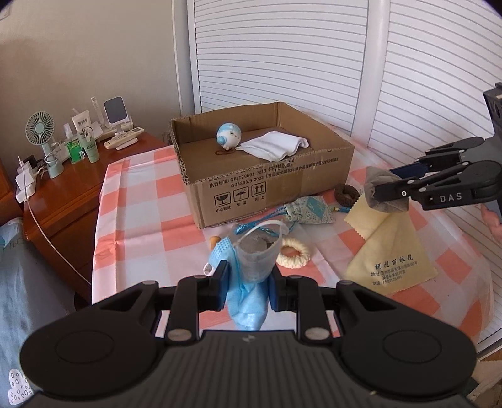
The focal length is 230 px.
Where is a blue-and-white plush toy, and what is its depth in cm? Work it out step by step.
Pixel: (227, 135)
Endpoints: (219, 126), (238, 144)
Apparent span = √((238 - 219)² + (144 - 126)²) = 26 px
True span ≈ 4.8 cm
Distance = focal length × true span / apparent span = 230 × 4.8 / 26 = 42.5 cm
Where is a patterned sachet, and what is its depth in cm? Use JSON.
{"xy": [308, 210], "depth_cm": 29.8}
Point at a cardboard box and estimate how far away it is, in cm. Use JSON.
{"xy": [266, 188], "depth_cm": 29.7}
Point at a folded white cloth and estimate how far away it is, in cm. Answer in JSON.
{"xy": [276, 144], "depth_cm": 42.5}
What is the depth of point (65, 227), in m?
0.452
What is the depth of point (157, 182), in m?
0.387
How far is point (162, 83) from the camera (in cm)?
84.8
